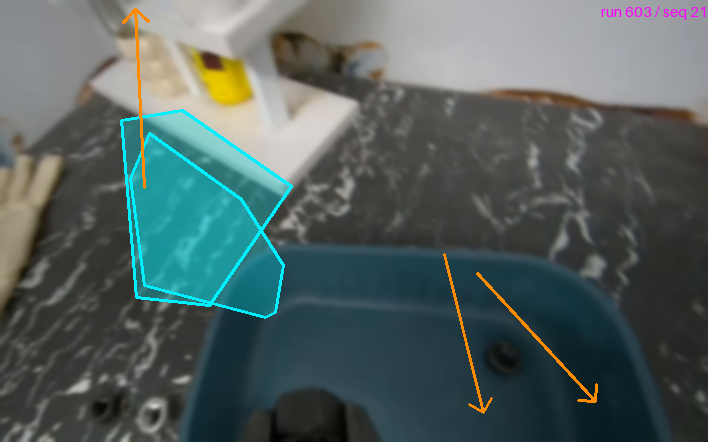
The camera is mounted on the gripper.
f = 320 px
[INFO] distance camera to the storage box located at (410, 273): 24.1 centimeters
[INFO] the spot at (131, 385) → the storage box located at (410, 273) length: 25.2 centimeters
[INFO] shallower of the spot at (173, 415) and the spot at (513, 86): the spot at (173, 415)
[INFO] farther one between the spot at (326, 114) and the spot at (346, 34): the spot at (346, 34)
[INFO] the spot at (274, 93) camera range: 36.1 centimeters
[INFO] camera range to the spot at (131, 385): 24.5 centimeters
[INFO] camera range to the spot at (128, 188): 38.2 centimeters
